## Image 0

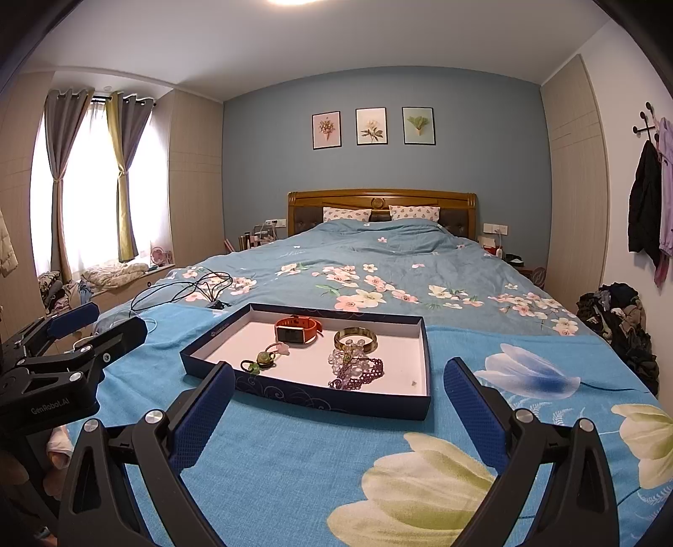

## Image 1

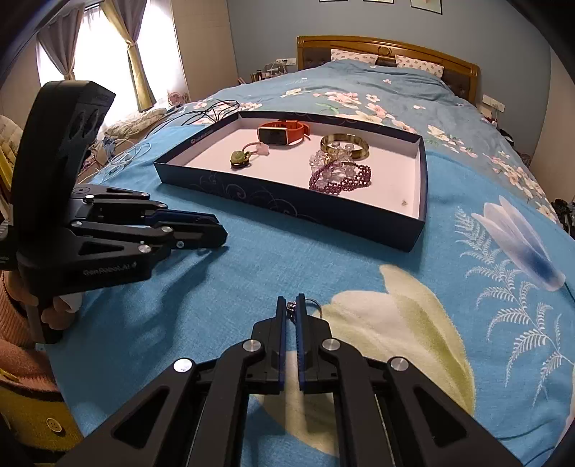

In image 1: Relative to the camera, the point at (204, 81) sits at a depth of one hundred eighty-six centimetres.
